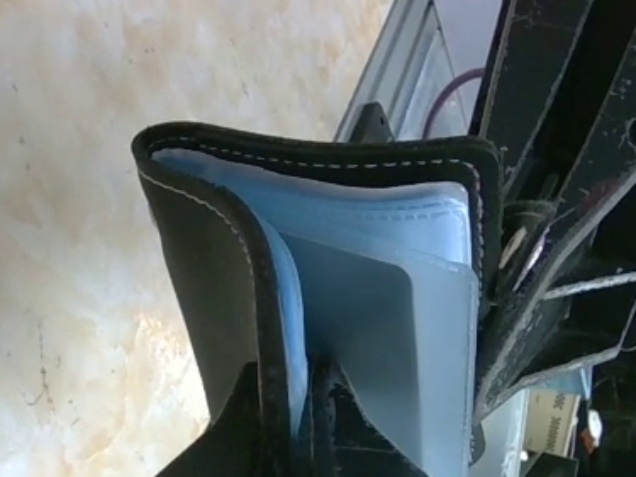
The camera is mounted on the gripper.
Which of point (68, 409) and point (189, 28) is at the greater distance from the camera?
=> point (189, 28)
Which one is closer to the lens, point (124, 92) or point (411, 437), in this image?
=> point (411, 437)
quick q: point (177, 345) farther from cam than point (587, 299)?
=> yes
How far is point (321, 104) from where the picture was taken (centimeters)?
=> 47.8 centimetres
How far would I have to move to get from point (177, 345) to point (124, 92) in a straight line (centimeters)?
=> 11.0 centimetres
